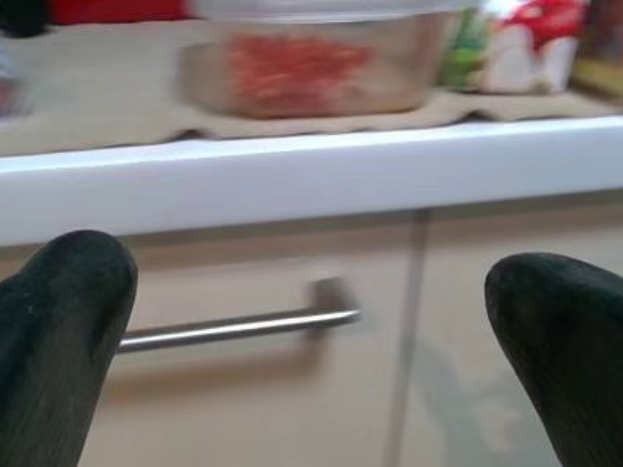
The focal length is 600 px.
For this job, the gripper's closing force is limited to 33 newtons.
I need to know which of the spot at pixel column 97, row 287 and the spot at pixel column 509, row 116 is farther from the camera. the spot at pixel column 509, row 116
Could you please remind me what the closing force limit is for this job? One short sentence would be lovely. The closing force limit is 33 newtons.
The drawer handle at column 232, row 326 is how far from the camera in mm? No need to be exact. 299 mm
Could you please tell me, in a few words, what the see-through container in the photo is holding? Small red pieces
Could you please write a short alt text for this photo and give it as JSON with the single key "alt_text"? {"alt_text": "A blurry close view of a white counter edge above pale cabinet fronts with a metal bar handle, framed by two dark gripper fingers."}
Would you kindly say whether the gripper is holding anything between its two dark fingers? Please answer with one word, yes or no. No
